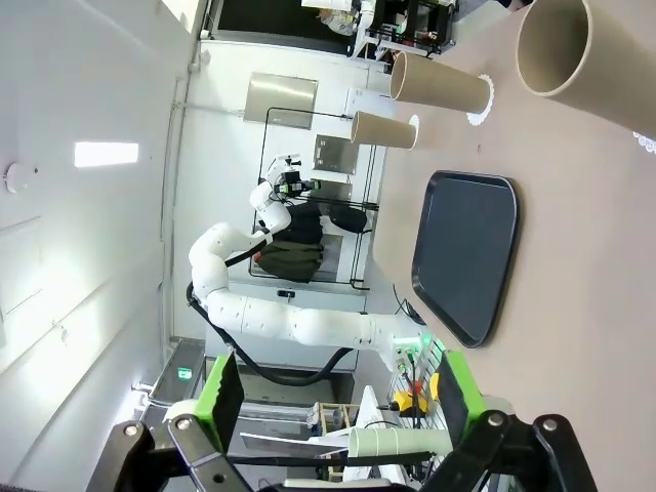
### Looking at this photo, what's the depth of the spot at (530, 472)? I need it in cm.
~8.1 cm.

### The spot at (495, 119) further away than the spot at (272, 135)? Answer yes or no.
No.

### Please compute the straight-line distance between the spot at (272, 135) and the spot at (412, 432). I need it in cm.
~390.7 cm.

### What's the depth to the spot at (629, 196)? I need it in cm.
~26.9 cm.

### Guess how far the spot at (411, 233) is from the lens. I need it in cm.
~88.9 cm.

